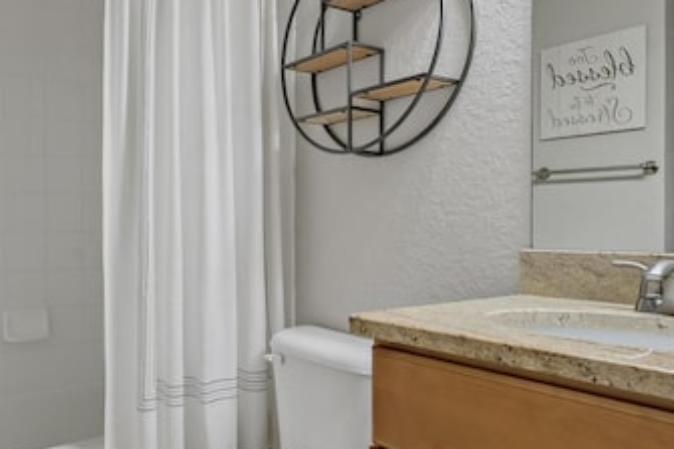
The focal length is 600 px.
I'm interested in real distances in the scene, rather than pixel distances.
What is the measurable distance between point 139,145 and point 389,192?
74 cm

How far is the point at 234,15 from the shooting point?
1941mm

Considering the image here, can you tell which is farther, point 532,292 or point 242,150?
point 242,150

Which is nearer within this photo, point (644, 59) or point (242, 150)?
point (644, 59)

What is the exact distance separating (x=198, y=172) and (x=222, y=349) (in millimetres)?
556

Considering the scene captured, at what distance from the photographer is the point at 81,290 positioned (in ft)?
8.09

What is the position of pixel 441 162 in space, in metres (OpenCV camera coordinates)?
(0.27, -0.17, 1.64)

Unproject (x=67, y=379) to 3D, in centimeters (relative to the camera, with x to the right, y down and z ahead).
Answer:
(-114, 66, 239)

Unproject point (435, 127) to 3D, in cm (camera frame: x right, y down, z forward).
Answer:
(25, -26, 166)

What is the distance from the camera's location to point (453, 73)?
1.62 m

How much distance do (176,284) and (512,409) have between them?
111 cm

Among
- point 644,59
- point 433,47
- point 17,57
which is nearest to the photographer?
point 644,59

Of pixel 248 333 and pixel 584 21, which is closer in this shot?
pixel 584 21

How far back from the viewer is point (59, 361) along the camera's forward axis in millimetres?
2376

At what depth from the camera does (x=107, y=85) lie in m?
1.65

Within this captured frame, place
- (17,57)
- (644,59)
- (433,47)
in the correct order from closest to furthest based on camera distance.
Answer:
(644,59), (433,47), (17,57)

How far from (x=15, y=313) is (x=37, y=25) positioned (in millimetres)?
1197

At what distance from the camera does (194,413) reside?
1814 millimetres

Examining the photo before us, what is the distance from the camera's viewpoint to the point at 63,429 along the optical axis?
2321mm

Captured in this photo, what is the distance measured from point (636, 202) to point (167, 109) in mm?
1217

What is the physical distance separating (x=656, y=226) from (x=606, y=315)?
231 mm

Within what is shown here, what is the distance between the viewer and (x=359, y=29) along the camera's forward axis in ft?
6.10

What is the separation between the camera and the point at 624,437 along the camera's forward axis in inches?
30.9
